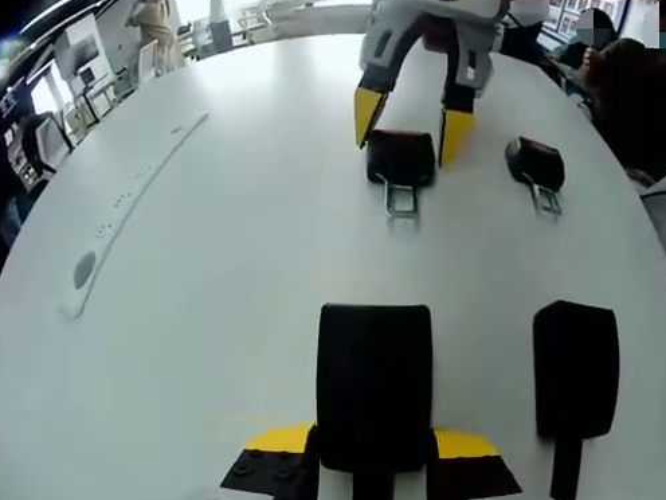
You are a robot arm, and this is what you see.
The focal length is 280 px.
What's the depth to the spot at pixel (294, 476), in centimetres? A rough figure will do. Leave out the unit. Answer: 6
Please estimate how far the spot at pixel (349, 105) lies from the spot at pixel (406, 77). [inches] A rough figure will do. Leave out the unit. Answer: 5
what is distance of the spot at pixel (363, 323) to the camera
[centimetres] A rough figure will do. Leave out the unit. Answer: 10
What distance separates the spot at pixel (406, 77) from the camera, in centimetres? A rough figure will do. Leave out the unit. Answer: 32
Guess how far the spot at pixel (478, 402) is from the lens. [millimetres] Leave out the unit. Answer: 112
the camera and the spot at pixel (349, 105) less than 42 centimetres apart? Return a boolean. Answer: true
